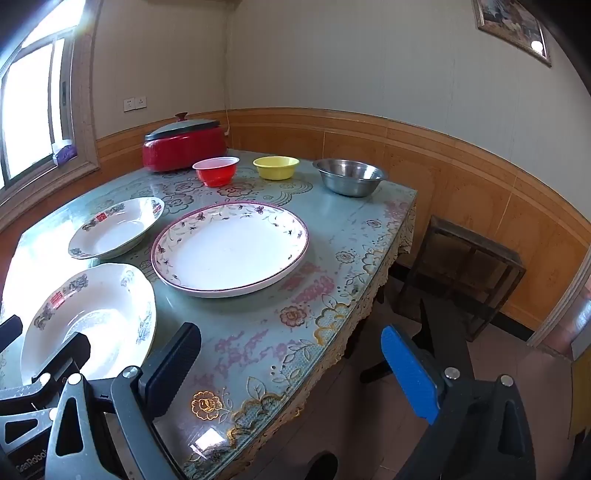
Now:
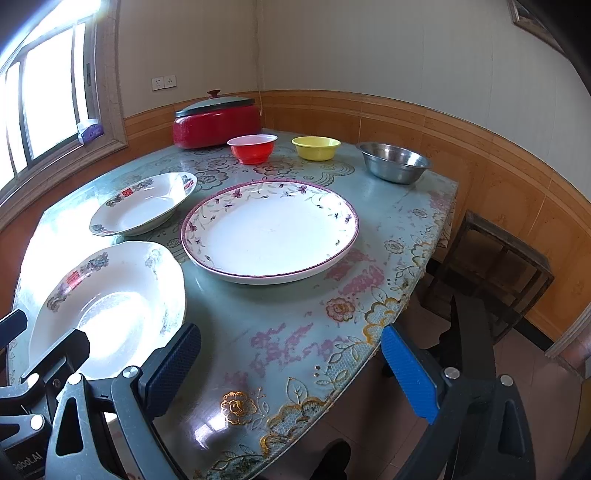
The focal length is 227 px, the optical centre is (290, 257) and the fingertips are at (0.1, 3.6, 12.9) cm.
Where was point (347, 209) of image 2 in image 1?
[299, 225]
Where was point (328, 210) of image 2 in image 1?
[282, 228]
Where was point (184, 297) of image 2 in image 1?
[155, 311]
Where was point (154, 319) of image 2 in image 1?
[130, 331]
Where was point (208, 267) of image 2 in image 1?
[176, 285]
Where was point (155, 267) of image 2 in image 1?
[129, 287]
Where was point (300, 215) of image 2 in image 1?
[256, 234]
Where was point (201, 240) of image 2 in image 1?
[169, 261]
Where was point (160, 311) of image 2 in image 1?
[135, 324]
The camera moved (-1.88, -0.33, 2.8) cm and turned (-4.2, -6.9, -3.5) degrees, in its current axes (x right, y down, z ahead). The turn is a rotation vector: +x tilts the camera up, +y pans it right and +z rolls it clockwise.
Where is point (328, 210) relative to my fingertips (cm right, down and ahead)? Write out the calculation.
In image 1: (282, 228)
Lens distortion: too large to triangulate
Depth by eye ≈ 30.3 cm
Right of the camera ≈ 5.1 cm
Down from the camera ≈ -6.5 cm
From the fingertips = (right, down, depth) − fingertips = (5.1, -6.5, 30.3) − (0.1, 3.6, 12.9) = (5.0, -10.1, 17.4) cm
Would closing now pinch that exact spot? no
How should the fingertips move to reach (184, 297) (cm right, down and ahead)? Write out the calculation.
In image 1: (155, 311)
Lens distortion: too large to triangulate
Depth by eye ≈ 15.6 cm
Right of the camera ≈ -8.0 cm
Down from the camera ≈ 3.0 cm
From the fingertips = (right, down, depth) − fingertips = (-8.0, 3.0, 15.6) − (0.1, 3.6, 12.9) = (-8.1, -0.6, 2.7) cm
Would closing now pinch that exact spot? no
